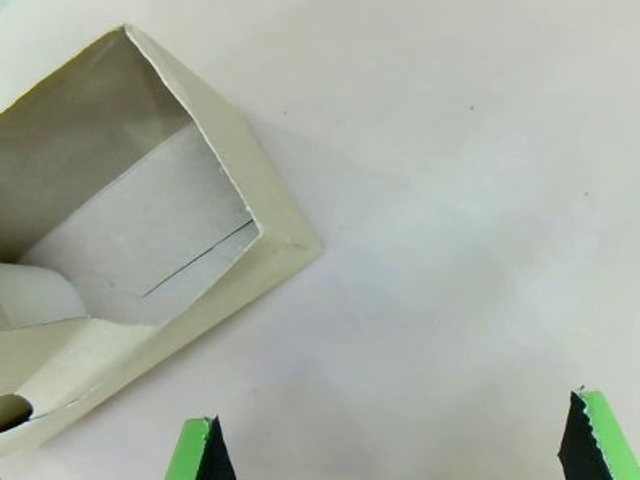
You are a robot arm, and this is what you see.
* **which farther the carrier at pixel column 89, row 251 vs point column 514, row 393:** The carrier at pixel column 89, row 251
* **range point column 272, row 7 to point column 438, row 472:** 22.6 cm
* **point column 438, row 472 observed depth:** 22.7 cm
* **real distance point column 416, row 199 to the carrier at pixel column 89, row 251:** 15.8 cm
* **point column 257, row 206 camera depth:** 18.4 cm
